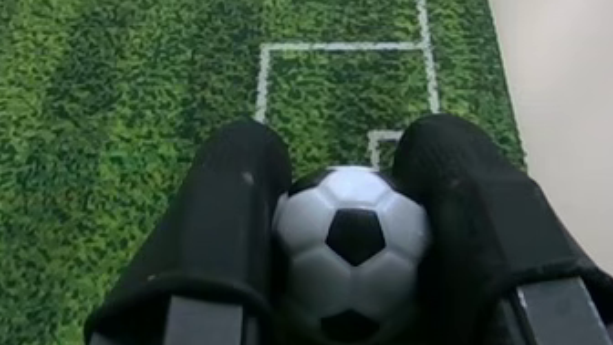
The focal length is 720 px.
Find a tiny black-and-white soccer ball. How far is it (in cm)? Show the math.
Position in the image: (351, 250)
Endpoints: (285, 256), (422, 256)
Size in the image = 422 - 285 = 137 px
Actual size ≈ 1.5 cm
Depth = focal length · actual size / size in the image = 720 · 1.5 / 137 = 7.9 cm
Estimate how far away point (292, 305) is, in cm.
8.0
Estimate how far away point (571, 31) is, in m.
0.133
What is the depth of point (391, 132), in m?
0.119
